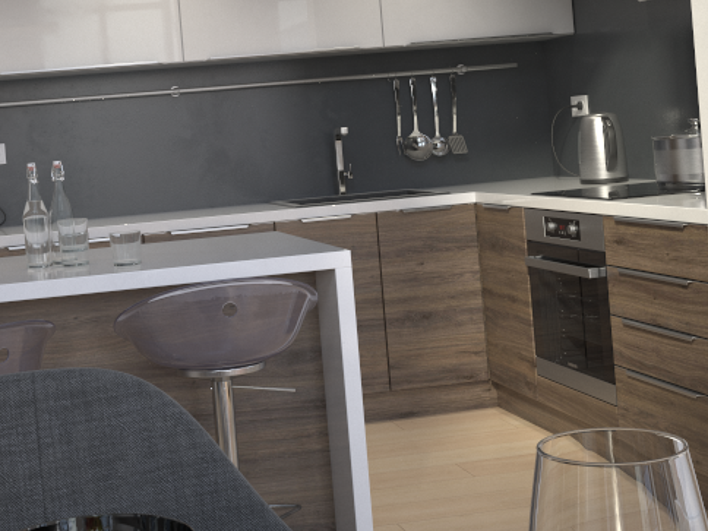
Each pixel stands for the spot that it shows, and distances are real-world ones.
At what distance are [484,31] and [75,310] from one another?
2.75 m

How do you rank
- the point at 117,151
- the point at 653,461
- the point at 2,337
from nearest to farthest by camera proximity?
1. the point at 653,461
2. the point at 2,337
3. the point at 117,151

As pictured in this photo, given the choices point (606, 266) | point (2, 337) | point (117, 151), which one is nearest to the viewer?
point (2, 337)

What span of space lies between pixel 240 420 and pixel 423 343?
1.90 meters

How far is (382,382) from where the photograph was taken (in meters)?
5.07

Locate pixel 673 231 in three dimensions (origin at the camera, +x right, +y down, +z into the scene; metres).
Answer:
(0.87, -0.10, 3.71)

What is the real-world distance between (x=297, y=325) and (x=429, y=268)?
2167 mm

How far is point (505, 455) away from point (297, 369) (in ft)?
4.62

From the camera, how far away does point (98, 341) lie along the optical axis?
125 inches

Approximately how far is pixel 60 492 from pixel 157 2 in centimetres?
381

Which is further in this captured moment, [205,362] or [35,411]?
[205,362]

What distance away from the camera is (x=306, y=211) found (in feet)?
16.2

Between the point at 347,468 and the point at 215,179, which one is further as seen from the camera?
the point at 215,179

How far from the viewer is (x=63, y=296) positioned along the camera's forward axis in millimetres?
3133

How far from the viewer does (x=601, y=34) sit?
5.25 meters

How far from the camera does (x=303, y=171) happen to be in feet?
18.1

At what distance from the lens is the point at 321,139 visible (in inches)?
218

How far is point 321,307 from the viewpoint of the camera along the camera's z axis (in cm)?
328

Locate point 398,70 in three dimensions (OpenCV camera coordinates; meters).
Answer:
(0.19, -0.84, 5.61)

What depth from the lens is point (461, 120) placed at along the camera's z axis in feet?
18.7

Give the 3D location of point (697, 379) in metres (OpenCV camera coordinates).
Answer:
(0.92, 0.30, 3.69)

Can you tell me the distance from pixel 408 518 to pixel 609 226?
1071 mm

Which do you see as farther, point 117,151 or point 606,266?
point 117,151
